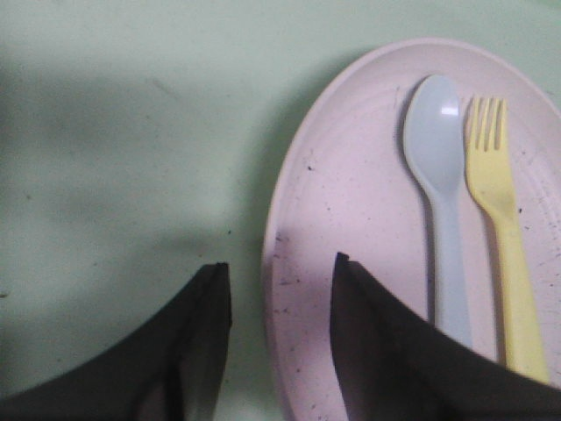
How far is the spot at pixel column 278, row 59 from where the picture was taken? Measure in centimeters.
Around 17.2 cm.
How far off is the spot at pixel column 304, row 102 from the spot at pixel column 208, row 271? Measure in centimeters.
Around 9.0 cm.
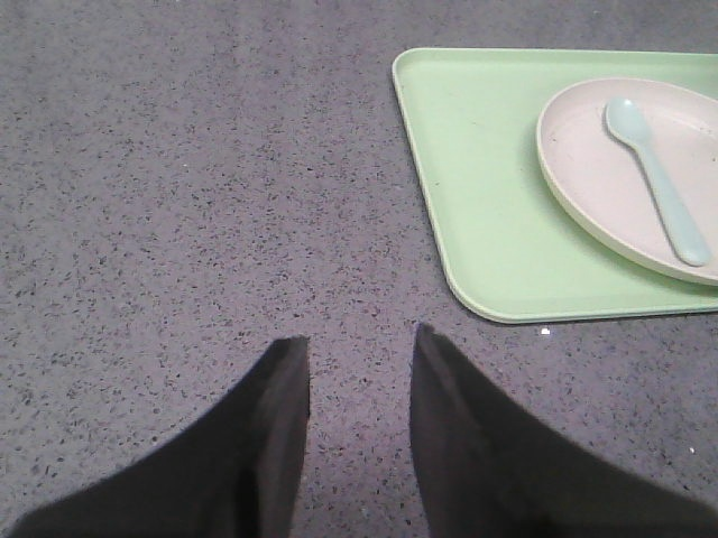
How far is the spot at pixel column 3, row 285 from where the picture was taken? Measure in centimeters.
Around 30.3 cm.
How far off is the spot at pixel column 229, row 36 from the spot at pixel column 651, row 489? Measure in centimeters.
Around 48.0 cm.
